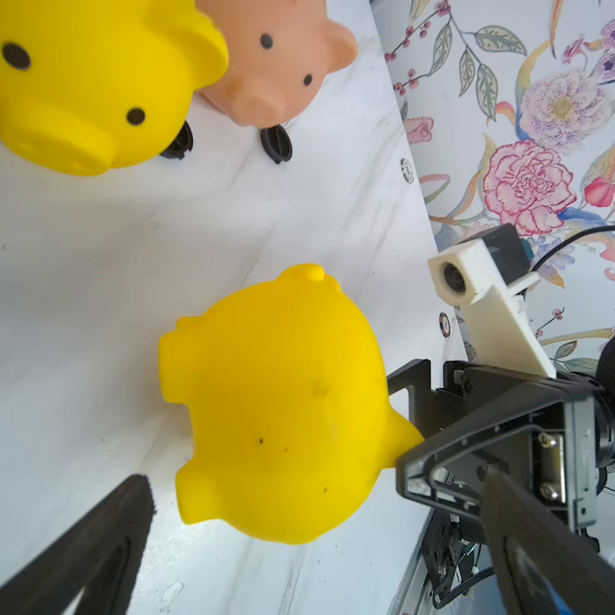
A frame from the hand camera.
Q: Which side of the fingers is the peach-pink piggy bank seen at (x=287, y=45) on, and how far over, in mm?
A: 19 to the left
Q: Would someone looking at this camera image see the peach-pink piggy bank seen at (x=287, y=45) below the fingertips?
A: no
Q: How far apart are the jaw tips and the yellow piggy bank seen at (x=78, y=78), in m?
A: 0.148
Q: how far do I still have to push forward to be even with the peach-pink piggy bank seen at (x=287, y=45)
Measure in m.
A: 0.187
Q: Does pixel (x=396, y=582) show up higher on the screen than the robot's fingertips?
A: no
